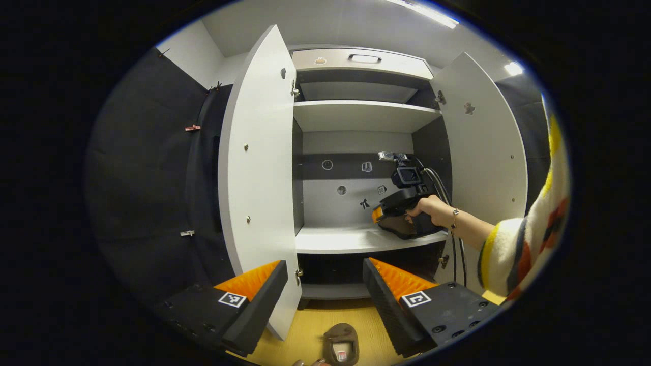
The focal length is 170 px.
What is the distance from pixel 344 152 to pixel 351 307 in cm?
71.7

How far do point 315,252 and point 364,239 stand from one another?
0.17 m

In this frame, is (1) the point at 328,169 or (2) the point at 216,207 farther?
(2) the point at 216,207

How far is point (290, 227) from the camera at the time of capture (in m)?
0.38

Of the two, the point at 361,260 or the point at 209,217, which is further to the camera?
the point at 209,217

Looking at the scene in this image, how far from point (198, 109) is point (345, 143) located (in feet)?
3.64

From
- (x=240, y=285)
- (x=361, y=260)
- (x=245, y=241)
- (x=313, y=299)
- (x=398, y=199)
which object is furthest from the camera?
(x=361, y=260)

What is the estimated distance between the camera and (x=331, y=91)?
573 millimetres

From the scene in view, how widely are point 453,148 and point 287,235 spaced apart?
20.75 inches

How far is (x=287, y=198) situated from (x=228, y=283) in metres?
0.29

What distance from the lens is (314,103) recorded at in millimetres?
415

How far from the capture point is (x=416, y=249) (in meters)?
0.58

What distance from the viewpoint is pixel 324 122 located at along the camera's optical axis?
558 mm

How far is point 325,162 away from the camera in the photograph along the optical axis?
0.68 meters

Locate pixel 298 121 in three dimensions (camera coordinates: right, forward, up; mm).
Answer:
(-97, 546, 264)

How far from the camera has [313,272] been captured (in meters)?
0.55

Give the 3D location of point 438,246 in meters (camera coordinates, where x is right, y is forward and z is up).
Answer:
(0.385, 0.418, -0.237)

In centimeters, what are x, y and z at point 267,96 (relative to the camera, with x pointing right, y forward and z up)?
(-10.3, 23.8, 18.1)

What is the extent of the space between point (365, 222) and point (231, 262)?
592mm

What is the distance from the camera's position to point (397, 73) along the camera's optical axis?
0.39 meters

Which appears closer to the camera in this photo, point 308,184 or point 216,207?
point 308,184

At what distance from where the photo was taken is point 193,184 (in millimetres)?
793

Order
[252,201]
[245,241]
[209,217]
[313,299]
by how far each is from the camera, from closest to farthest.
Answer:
[245,241] → [252,201] → [313,299] → [209,217]
